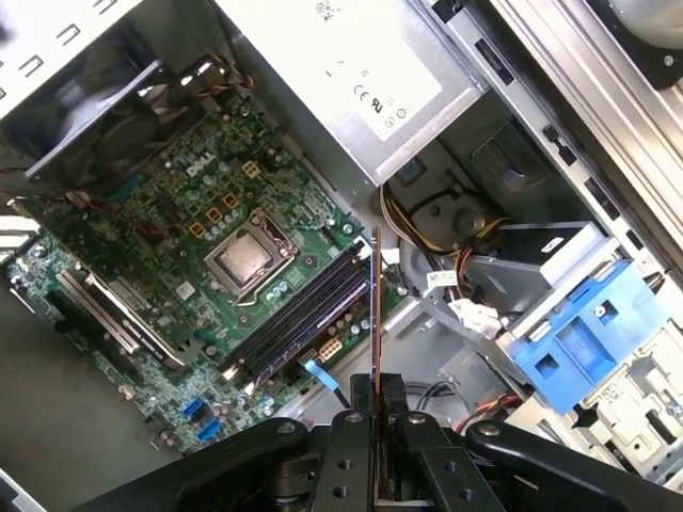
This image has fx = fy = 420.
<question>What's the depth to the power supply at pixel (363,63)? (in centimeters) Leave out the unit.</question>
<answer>21.8</answer>
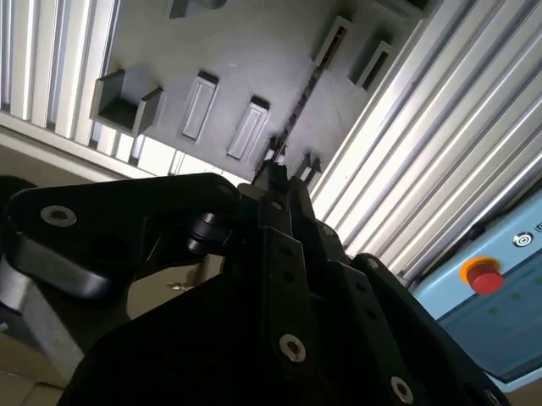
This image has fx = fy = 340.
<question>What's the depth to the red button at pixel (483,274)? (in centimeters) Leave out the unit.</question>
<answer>31.3</answer>
